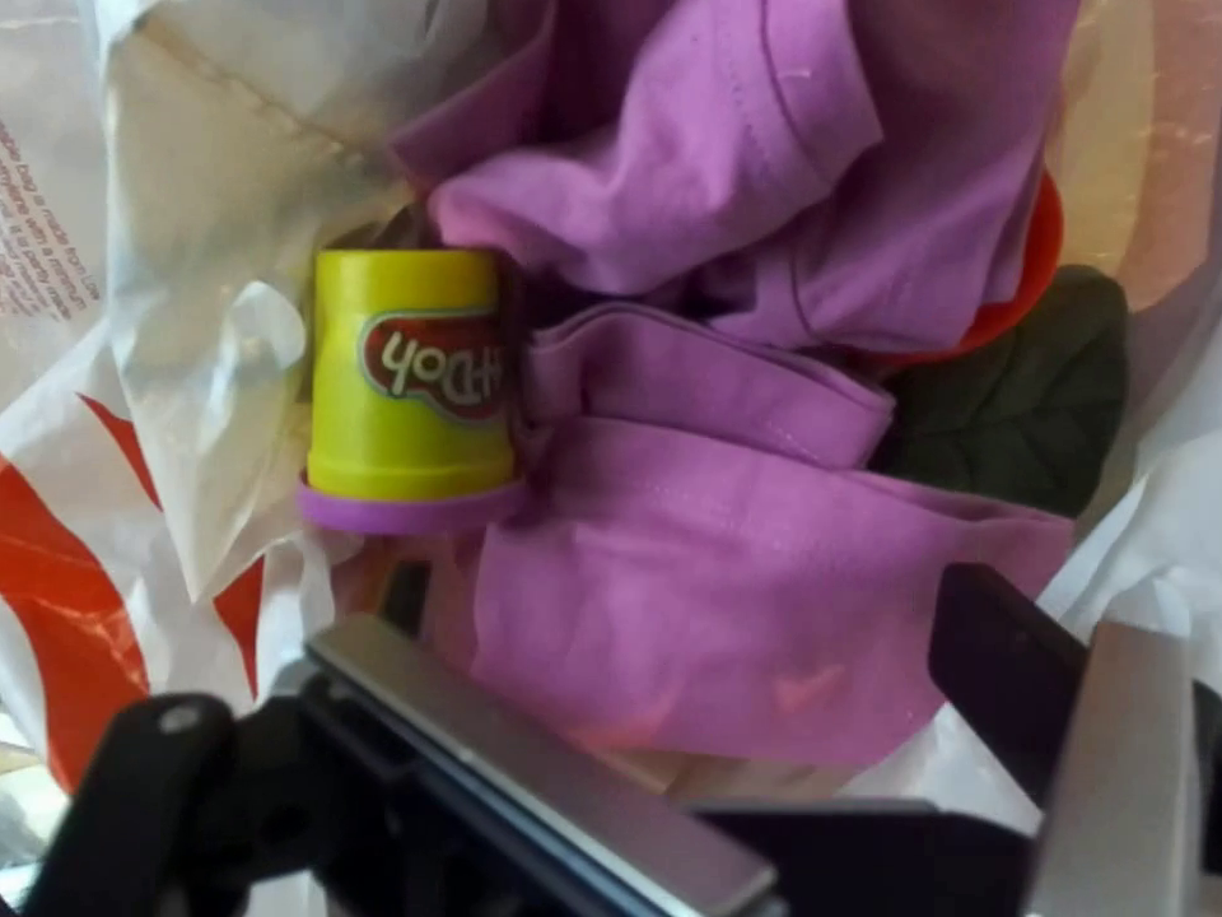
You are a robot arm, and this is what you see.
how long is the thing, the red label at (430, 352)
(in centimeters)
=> 2.7 cm
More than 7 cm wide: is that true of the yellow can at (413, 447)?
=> No
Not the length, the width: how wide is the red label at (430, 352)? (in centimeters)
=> 1.7 cm
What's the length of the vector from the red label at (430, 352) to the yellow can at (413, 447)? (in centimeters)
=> 1.8 cm
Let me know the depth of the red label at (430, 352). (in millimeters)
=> 174 mm
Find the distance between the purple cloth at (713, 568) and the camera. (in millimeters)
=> 185 mm
